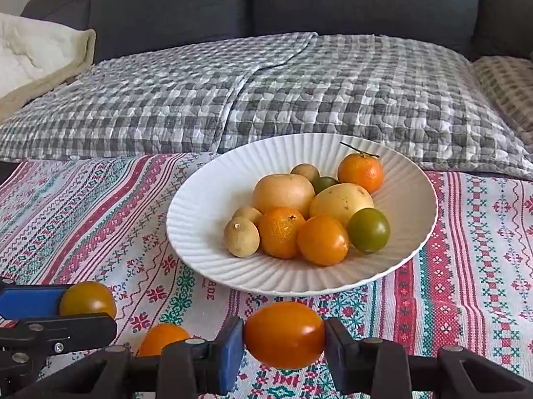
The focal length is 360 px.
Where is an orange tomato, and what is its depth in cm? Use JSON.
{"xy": [284, 334], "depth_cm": 12.8}
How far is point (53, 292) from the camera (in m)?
0.170
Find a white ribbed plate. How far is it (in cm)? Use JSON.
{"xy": [412, 222], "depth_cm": 25.2}
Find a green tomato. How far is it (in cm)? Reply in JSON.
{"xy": [367, 230], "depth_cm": 23.4}
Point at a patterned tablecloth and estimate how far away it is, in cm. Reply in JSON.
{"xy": [496, 251], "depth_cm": 25.6}
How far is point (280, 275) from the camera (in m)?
0.240
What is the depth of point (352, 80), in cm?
43.0
